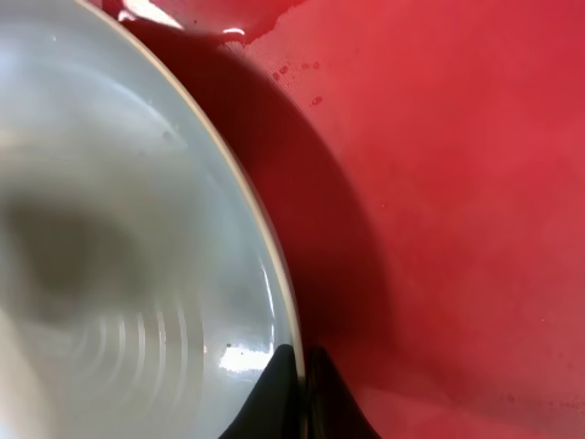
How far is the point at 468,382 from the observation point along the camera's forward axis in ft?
0.297

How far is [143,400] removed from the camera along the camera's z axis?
12.1cm

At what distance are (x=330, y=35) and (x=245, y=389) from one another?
0.092m

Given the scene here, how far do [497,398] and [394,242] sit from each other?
0.043 m

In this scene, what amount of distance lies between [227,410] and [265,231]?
0.053m

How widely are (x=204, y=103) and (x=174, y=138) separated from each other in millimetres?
12

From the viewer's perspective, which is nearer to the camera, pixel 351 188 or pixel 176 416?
pixel 351 188

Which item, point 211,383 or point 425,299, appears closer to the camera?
point 425,299

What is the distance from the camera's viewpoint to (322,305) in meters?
0.099

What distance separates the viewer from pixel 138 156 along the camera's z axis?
10.5cm

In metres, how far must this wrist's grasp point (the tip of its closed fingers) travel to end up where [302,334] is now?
0.009

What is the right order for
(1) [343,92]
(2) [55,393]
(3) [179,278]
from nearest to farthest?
1. (1) [343,92]
2. (3) [179,278]
3. (2) [55,393]

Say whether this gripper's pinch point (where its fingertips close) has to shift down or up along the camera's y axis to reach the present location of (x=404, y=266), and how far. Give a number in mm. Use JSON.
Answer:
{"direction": "up", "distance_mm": 24}

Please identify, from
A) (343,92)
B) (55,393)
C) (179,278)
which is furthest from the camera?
(55,393)

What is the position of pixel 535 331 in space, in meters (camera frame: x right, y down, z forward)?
(0.052, 0.024, 0.084)

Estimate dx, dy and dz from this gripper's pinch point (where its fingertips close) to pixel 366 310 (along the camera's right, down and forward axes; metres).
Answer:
(0.016, -0.013, 0.000)

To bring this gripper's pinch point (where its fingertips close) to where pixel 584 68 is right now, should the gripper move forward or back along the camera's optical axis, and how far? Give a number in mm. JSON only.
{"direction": "back", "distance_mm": 23}

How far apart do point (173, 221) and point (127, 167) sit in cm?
1.9

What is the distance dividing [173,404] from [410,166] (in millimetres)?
95

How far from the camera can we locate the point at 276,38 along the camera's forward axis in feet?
0.296

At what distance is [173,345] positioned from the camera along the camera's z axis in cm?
11.4

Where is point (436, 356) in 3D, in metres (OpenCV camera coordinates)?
(0.034, 0.032, 0.092)

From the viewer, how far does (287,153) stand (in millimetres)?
94

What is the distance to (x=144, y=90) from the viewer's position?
0.101 metres

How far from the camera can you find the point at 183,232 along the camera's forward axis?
0.106 m

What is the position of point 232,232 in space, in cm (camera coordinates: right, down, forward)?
(-1.5, 0.3, 10.1)

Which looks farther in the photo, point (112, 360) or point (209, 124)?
point (112, 360)
